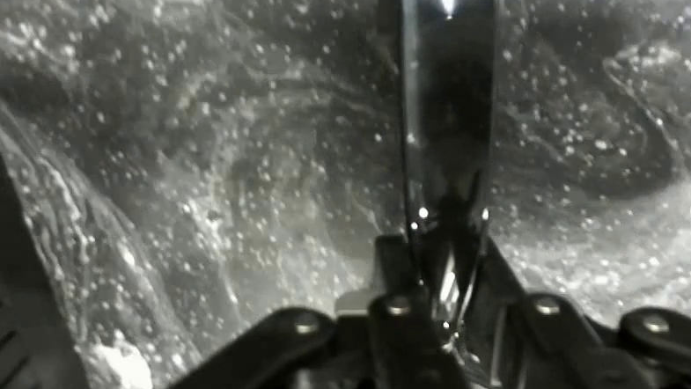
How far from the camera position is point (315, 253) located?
18.9cm

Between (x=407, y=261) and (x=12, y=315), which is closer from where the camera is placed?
(x=407, y=261)

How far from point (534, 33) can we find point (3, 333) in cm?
16.4

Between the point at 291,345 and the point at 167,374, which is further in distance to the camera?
the point at 167,374

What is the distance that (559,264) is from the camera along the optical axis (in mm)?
185

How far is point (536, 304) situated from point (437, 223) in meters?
0.034

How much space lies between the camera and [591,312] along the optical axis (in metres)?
0.191

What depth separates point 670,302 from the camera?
18.7 cm

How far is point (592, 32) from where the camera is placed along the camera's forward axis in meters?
0.162

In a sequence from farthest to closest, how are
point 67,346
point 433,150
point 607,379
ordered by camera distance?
point 67,346
point 433,150
point 607,379

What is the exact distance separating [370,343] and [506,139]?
7.8cm

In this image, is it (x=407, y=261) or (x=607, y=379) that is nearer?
(x=607, y=379)

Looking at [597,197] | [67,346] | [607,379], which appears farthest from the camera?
[67,346]

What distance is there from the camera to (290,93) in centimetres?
17.3

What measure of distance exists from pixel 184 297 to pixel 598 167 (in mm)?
126

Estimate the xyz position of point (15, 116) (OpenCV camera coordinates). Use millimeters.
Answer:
(-95, -22, 181)

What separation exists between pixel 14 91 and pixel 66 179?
0.029m

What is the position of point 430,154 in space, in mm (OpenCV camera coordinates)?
(20, -9, 151)

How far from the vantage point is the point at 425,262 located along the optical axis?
15.8cm

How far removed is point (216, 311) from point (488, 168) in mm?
97

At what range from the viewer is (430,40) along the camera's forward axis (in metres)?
0.144

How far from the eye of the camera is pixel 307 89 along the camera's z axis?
172 millimetres

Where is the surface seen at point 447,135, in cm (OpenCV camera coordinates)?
(2.3, -1.4, 15.0)
